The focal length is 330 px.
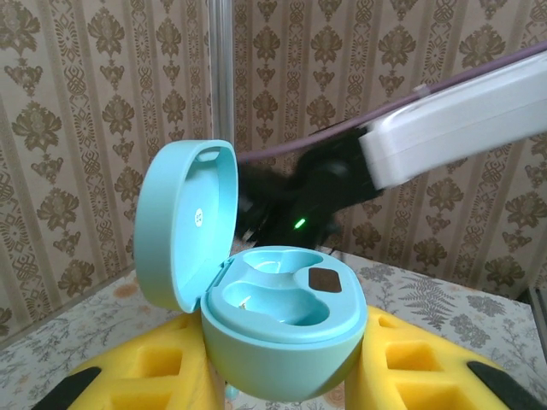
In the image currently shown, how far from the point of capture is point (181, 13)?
0.679 metres

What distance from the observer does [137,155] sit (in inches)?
26.11

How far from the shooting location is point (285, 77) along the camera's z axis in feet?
2.448

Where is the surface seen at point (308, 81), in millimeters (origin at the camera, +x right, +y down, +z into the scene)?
(71, -271, 725)

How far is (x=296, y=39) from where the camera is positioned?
70.7 cm

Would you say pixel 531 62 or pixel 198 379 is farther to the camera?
pixel 531 62

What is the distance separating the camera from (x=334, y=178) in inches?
10.14

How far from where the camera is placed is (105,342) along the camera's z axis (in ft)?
1.619

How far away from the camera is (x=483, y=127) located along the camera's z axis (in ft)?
0.816

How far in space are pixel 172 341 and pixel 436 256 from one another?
2.453 ft

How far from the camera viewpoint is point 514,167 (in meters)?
0.596

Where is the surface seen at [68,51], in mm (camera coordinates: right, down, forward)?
(-321, -238, 508)

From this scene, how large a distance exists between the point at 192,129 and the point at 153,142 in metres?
0.120

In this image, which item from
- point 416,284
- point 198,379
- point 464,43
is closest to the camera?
point 198,379

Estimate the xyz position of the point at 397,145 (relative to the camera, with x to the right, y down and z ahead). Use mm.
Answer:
(94, -46, 258)

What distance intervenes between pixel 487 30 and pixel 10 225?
0.818m

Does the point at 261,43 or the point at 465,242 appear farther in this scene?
the point at 261,43

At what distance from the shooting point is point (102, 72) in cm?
56.2

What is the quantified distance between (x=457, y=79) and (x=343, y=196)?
0.414ft

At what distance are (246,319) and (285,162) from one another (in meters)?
0.762

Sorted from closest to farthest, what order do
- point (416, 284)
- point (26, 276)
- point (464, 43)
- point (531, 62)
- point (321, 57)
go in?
1. point (531, 62)
2. point (26, 276)
3. point (464, 43)
4. point (416, 284)
5. point (321, 57)

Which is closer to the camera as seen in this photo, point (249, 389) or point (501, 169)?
point (249, 389)

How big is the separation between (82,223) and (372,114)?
539 millimetres
